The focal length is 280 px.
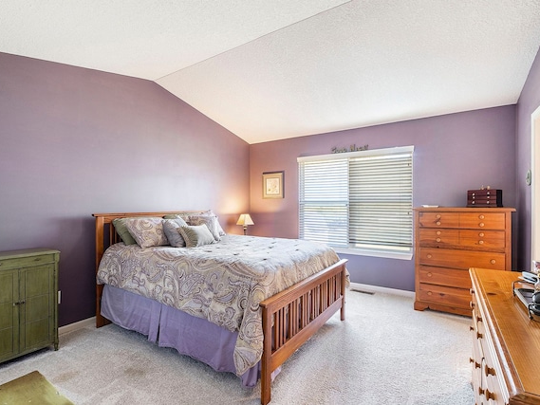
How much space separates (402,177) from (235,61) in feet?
8.57

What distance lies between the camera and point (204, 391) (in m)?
1.97

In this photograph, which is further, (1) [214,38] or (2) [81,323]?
(2) [81,323]

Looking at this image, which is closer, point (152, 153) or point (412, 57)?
point (412, 57)

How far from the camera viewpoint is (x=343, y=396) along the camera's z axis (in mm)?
1892

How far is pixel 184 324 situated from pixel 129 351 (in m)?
0.67

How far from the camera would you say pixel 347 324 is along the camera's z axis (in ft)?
9.78

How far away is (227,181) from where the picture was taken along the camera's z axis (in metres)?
4.85

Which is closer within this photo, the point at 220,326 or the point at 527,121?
the point at 220,326

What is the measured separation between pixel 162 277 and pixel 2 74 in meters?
2.26

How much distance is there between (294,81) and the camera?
10.6 ft

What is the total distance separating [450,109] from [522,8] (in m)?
1.54

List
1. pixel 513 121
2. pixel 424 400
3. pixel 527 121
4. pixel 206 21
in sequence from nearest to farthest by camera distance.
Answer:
pixel 424 400
pixel 206 21
pixel 527 121
pixel 513 121

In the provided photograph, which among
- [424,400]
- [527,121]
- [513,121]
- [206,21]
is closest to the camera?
[424,400]

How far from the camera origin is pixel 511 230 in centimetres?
282

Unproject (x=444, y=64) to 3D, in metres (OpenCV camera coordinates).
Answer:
(1.62, -1.29, 2.62)

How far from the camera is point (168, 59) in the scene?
2.94m

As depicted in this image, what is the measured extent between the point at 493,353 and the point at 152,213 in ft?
11.4

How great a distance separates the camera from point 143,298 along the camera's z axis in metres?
2.66

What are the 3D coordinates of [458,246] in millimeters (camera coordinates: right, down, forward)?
(2057, 476, 3069)

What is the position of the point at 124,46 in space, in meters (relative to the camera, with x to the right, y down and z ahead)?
(-1.32, -1.41, 2.60)

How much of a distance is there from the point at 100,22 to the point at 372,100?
2772 mm

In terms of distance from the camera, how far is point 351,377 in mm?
2091
